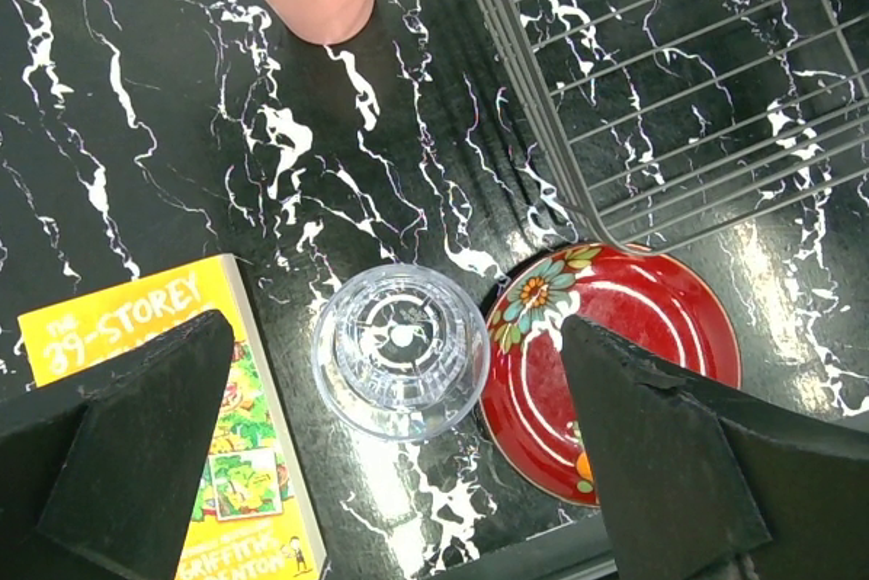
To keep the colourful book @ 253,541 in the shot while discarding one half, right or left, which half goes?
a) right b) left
a
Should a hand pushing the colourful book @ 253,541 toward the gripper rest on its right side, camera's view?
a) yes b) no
b
